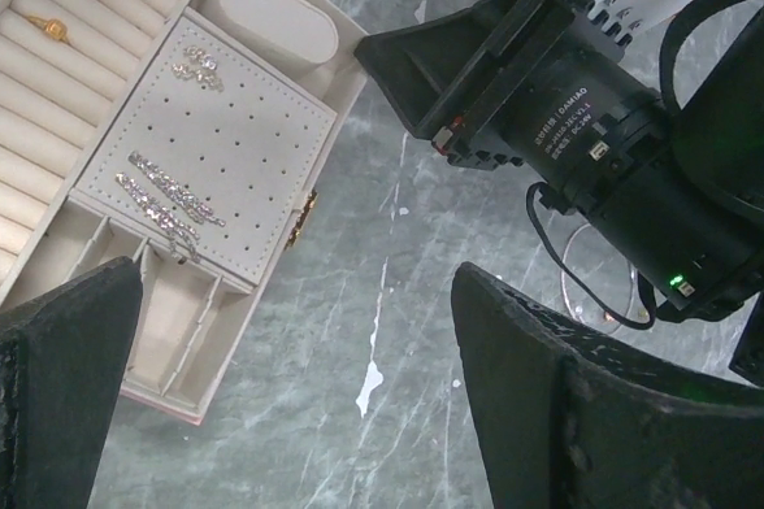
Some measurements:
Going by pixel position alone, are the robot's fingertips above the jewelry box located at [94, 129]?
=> No.
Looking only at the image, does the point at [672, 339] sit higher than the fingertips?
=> No.
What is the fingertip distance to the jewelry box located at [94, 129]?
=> 6.1 inches.
